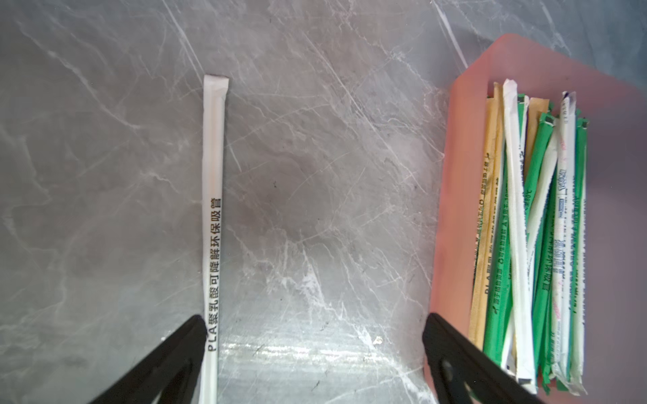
- Is the storage box at (544, 72) higher or lower than the gripper's aim point in the wrist camera, and by what distance (centimeters)? Leave out the unit. Use signs: + is up.
= 9.1
- Going 9 centimeters along the direction the fingers point: short of the storage box at (544, 72) still? Write 1 for yes and 0 for no.
= 1
- The storage box at (544, 72), left or right of the fingertips, and how much (centimeters)? Leave out the unit. Use signs: + is right.
= 18.6
